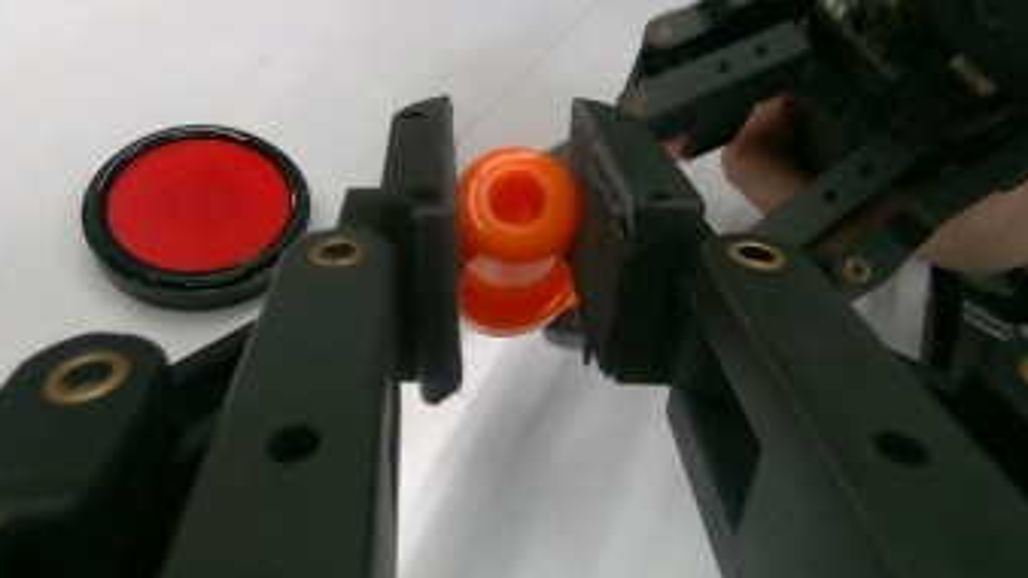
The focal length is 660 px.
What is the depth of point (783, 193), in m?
0.206
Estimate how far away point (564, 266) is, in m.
0.108
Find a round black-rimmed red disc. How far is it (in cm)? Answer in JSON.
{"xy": [193, 211], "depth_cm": 21.0}
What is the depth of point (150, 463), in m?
0.059
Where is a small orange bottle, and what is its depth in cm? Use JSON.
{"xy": [515, 190], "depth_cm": 10.4}
